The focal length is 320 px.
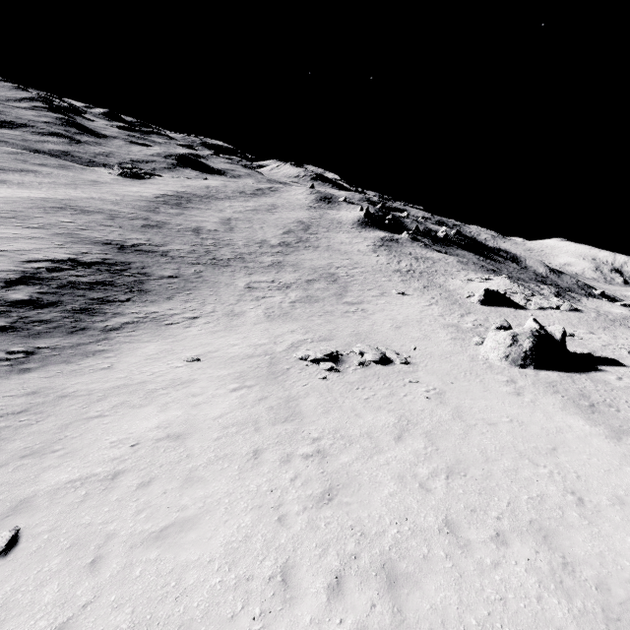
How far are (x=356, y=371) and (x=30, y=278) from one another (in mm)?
24880

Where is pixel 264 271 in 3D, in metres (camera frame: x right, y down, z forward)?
(-7.09, -6.13, 44.06)

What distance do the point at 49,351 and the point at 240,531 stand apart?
50.6 feet

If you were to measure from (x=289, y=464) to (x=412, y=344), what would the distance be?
15636mm

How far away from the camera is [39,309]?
20219 millimetres

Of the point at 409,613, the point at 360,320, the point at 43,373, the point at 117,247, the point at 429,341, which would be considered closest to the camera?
the point at 409,613

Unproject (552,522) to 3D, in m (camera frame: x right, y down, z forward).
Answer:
(6.17, 5.38, 8.17)

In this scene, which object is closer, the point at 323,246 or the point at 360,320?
the point at 360,320

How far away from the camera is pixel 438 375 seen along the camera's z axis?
1764 cm

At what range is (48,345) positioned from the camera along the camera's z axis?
17.2m

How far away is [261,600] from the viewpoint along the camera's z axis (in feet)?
20.7

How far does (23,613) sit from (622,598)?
11.9 metres

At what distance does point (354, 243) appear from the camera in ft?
228

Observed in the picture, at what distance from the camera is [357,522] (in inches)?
318

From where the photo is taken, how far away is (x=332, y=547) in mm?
7391

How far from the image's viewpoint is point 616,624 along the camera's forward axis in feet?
19.5

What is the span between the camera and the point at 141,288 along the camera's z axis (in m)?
28.4

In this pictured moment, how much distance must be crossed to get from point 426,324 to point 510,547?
23.2 metres

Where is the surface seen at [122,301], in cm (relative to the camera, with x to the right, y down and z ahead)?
(-1538, -106, 2517)

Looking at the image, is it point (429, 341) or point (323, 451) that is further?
point (429, 341)

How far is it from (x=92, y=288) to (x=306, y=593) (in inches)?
1062

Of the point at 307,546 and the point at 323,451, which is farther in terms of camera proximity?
the point at 323,451

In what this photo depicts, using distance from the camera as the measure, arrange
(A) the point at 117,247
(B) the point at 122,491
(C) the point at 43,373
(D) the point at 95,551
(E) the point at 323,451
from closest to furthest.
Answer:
(D) the point at 95,551 < (B) the point at 122,491 < (E) the point at 323,451 < (C) the point at 43,373 < (A) the point at 117,247
